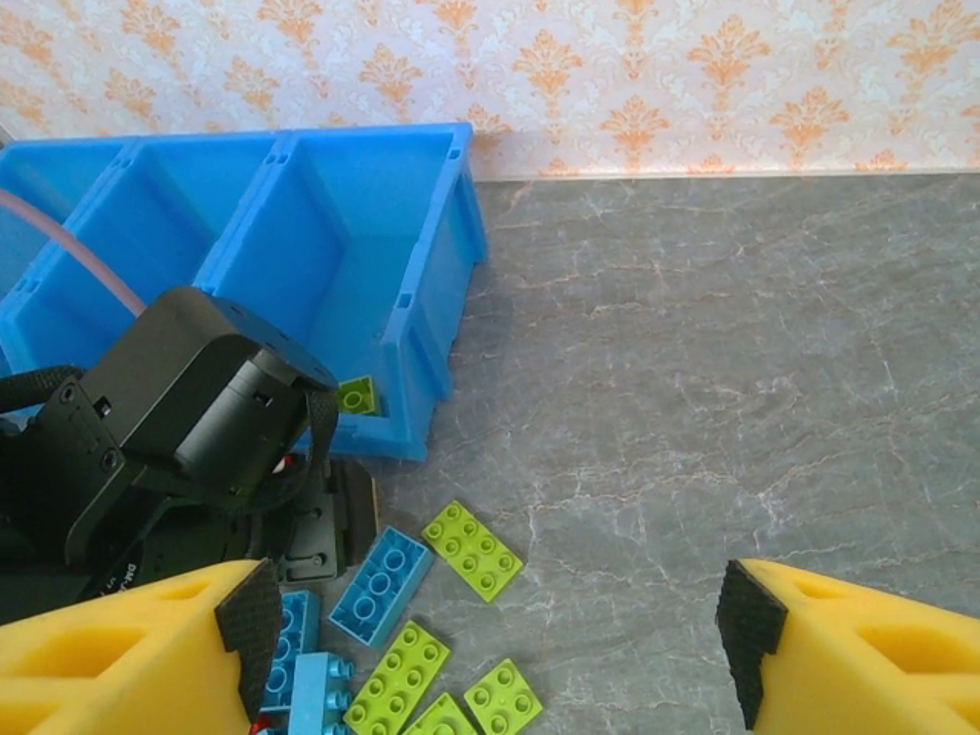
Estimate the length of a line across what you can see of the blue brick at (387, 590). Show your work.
Actual size ~ 3.7 cm
Opposite edges: (358, 573), (408, 603)
Size in pixels = sqrt((408 - 358)**2 + (603 - 573)**2) = 58 px
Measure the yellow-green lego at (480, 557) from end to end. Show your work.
Actual size ~ 6.3 cm
Opposite edges: (438, 515), (506, 583)
Size in pixels = sqrt((506 - 438)**2 + (583 - 515)**2) = 96 px
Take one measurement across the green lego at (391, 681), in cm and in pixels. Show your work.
Actual size ~ 3.1 cm
Opposite edges: (375, 671), (420, 700)
Size in pixels = sqrt((420 - 375)**2 + (700 - 671)**2) = 54 px
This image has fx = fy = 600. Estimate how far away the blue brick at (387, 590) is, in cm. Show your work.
Distance from the camera = focal length * actual size / size in pixels = 600 * 3.7 / 58 = 38.3 cm
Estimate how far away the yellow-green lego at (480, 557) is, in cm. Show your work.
Distance from the camera = focal length * actual size / size in pixels = 600 * 6.3 / 96 = 39.4 cm
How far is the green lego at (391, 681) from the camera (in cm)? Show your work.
Distance from the camera = focal length * actual size / size in pixels = 600 * 3.1 / 54 = 34.4 cm
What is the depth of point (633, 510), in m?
0.38
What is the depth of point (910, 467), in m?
0.37
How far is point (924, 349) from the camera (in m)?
0.41
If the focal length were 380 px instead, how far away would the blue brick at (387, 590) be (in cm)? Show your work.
Distance from the camera = focal length * actual size / size in pixels = 380 * 3.7 / 58 = 24.2 cm
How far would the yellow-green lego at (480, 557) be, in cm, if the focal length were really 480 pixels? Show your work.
Distance from the camera = focal length * actual size / size in pixels = 480 * 6.3 / 96 = 31.5 cm
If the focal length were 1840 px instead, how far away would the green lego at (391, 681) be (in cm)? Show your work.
Distance from the camera = focal length * actual size / size in pixels = 1840 * 3.1 / 54 = 105.6 cm
